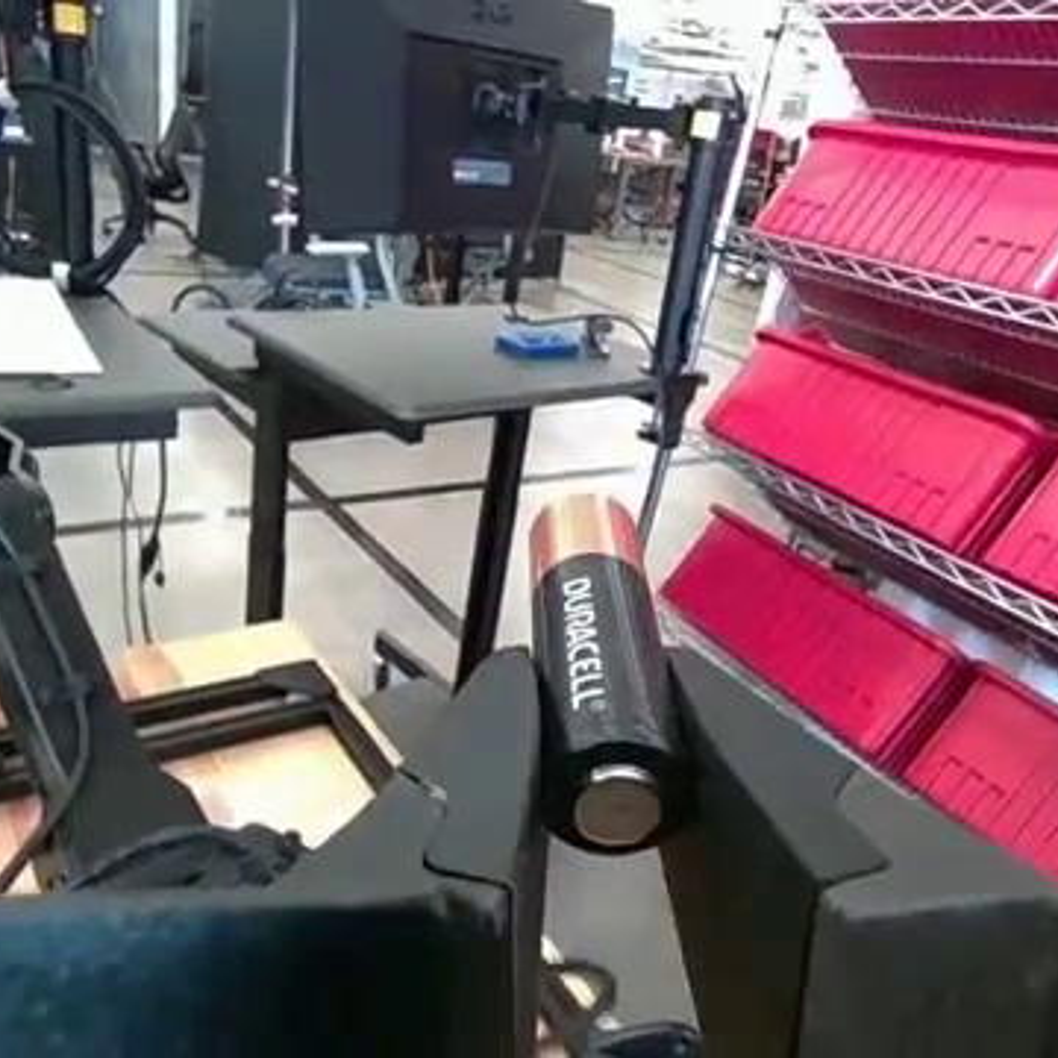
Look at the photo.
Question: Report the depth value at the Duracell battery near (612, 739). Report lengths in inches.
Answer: About 3.4 in.

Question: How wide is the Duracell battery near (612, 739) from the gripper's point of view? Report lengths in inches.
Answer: About 0.5 in.

